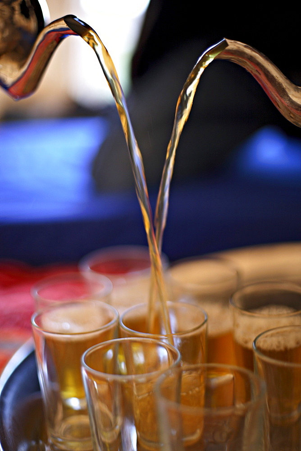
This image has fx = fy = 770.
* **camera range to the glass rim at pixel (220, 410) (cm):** 37.0
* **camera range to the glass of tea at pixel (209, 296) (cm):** 57.1
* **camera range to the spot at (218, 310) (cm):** 56.4
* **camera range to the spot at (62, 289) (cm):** 65.3
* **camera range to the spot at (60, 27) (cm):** 48.4
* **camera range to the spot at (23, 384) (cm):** 55.6
